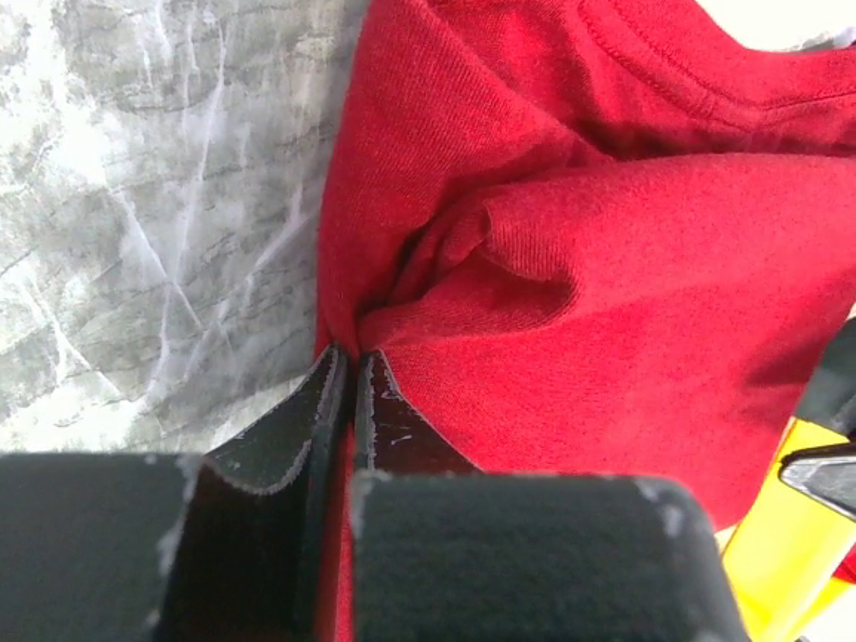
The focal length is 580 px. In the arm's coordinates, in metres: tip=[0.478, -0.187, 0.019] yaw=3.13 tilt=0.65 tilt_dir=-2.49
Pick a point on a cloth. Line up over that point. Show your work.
Cloth: at (586, 240)
Going straight down, the gripper lands at: (345, 347)
Error right in the image: about 0.045 m
Error up in the image: about 0.034 m
Image right, in the arm's axes = (cos(yaw), sin(yaw)) = (cos(3.13), sin(3.13)) = (-1.000, 0.012)
Image up, in the arm's axes = (-sin(yaw), cos(yaw)) = (-0.012, -1.000)
Move = error right * image right + error up * image up = 0.045 * (-1.000, 0.012) + 0.034 * (-0.012, -1.000) = (-0.045, -0.033) m
Goal = tip + move = (0.478, -0.187) + (-0.045, -0.033) = (0.433, -0.220) m
Distance to move = sqrt((-0.045)^2 + (-0.033)^2) = 0.056 m
Already lined up (within 0.02 m)? 0.056 >= 0.02, so no
